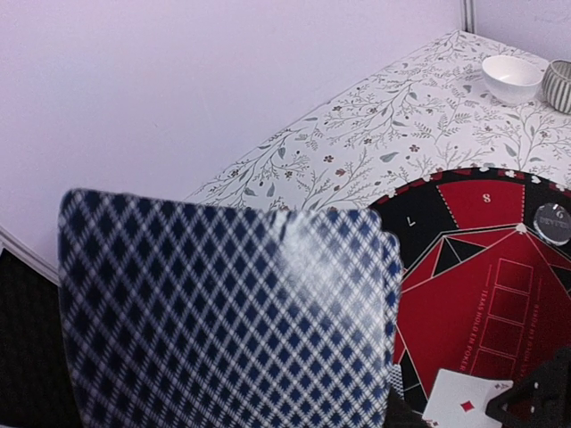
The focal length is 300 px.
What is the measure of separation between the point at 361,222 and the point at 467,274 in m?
0.32

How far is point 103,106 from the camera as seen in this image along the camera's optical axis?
0.39 meters

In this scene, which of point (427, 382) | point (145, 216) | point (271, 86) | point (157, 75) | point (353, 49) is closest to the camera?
point (145, 216)

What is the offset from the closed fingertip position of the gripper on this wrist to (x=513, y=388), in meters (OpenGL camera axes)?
(0.207, -0.109, -0.092)

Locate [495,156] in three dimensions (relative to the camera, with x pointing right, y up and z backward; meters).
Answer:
(0.324, 0.082, -0.381)

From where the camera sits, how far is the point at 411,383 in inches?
9.99

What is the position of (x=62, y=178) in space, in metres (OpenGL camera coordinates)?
(-0.364, 0.052, -0.409)

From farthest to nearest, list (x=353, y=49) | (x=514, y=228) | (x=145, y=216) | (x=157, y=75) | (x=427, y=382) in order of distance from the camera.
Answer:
(x=353, y=49) → (x=157, y=75) → (x=514, y=228) → (x=427, y=382) → (x=145, y=216)

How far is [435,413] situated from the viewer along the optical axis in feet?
0.74

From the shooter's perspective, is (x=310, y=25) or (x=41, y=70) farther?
(x=310, y=25)

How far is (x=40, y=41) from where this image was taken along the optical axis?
284 millimetres

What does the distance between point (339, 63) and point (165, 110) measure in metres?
0.35

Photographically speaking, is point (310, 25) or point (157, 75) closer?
point (157, 75)

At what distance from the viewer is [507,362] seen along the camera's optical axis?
8.88 inches

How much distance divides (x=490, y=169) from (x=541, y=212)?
10.1 cm

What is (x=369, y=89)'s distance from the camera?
22.96 inches

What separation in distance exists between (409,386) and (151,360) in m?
0.30

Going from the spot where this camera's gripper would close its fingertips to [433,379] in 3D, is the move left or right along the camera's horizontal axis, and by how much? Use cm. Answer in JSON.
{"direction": "right", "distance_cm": 15.1}

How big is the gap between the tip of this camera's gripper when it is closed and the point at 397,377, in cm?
23.6

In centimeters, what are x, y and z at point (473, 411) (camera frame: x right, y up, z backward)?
(18.6, -19.6, -21.1)

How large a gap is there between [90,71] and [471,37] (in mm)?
865

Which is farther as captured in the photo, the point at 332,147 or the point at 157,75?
the point at 332,147

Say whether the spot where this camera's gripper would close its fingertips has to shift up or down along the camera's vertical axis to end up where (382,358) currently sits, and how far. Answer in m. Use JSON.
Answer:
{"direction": "up", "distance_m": 0.021}

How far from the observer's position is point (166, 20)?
1.207 feet

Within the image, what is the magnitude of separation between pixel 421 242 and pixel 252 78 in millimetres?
380

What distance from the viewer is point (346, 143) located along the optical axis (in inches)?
19.80

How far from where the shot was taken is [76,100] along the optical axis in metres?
0.36
